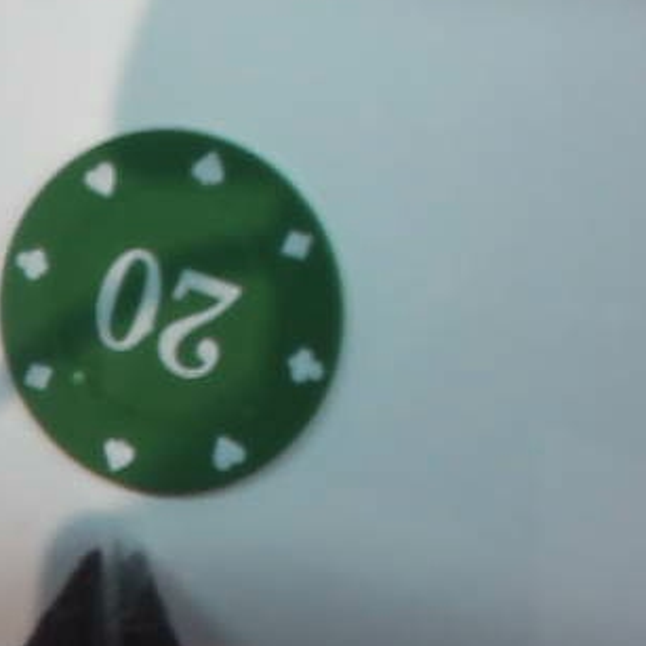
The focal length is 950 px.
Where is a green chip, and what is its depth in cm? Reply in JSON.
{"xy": [171, 295], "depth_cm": 10.3}
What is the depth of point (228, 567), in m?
0.10
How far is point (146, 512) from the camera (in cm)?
10.5
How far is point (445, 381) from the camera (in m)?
0.10
